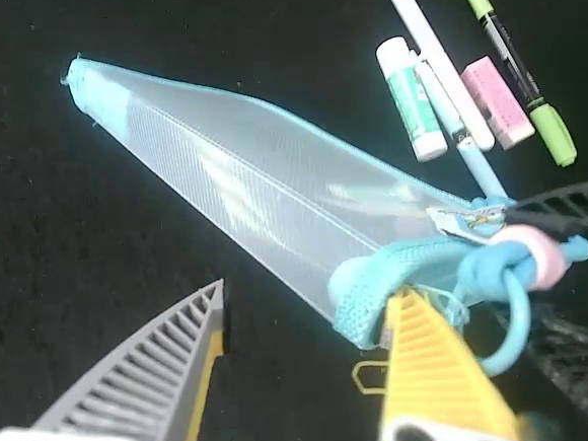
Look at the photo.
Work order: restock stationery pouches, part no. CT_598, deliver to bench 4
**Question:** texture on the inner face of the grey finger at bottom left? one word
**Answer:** Ridged

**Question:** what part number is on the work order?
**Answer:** The part number is CT_598.

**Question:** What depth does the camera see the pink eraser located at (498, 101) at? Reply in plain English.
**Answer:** Measured from the camera, the pink eraser located at (498, 101) is 0.268 metres away.

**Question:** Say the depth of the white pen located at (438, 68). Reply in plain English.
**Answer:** From the viewpoint of this photo, the white pen located at (438, 68) is 0.275 metres away.

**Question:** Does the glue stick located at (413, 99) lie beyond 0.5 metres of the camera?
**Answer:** nope

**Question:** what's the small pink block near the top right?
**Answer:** It looks like an eraser.

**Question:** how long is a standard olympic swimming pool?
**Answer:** An Olympic swimming pool is 50 metres long.

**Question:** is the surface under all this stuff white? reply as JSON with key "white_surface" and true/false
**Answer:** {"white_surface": false}

